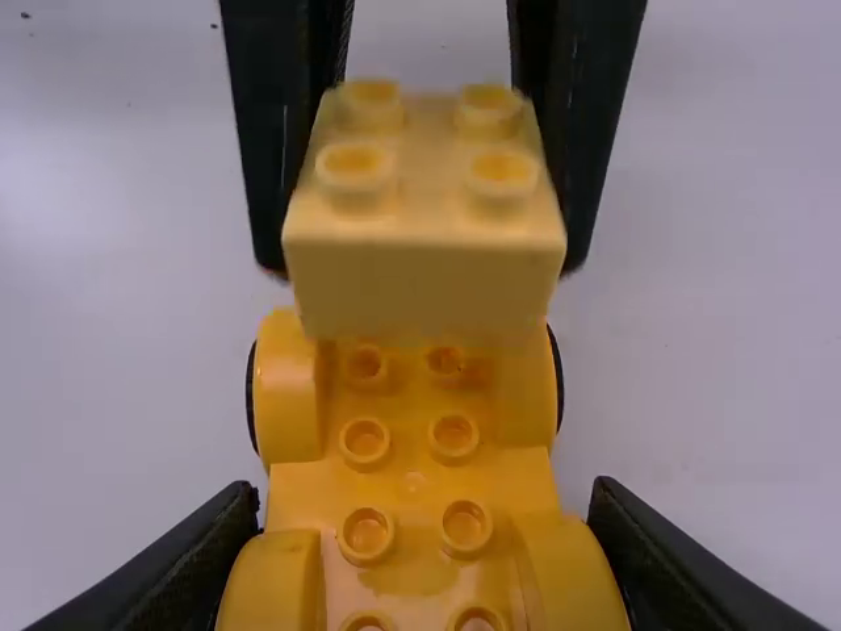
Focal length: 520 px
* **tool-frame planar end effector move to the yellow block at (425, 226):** 0mm to the left / 56mm up
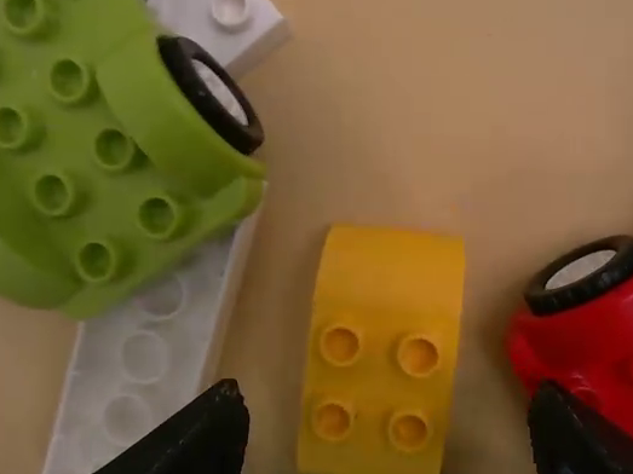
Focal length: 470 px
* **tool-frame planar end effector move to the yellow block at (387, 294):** 0mm to the right / 17mm up
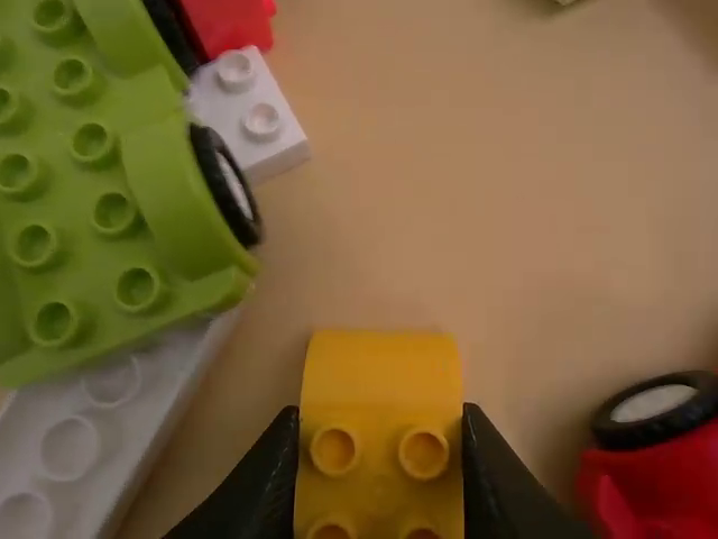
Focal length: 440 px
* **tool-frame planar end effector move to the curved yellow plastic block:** 2mm to the right / 12mm up
